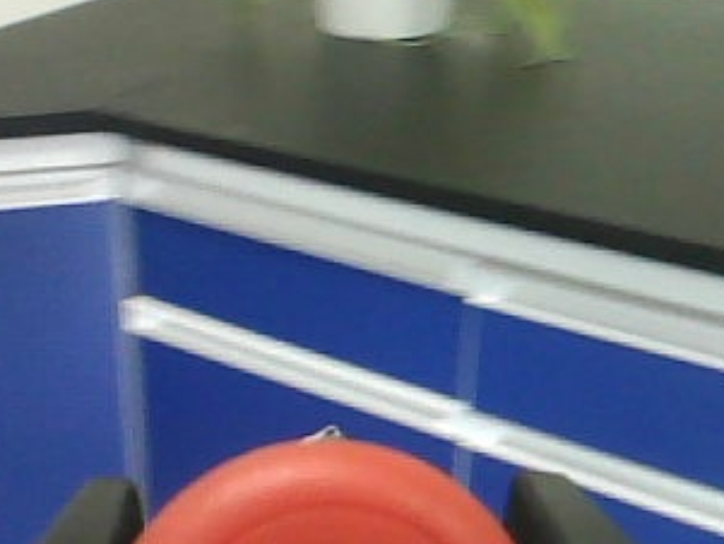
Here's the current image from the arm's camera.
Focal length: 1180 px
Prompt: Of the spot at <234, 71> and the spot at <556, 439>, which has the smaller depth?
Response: The spot at <556, 439>

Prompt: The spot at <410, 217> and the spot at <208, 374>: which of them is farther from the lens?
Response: The spot at <208, 374>

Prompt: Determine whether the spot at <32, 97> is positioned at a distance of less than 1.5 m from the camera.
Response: Yes

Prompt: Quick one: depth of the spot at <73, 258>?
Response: 1.176 m

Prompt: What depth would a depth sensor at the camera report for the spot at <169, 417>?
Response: 1.256 m

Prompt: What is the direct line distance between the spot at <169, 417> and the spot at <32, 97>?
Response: 0.362 m

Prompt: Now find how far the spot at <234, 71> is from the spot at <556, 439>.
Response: 0.505 m

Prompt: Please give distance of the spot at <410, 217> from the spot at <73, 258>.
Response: 0.384 m

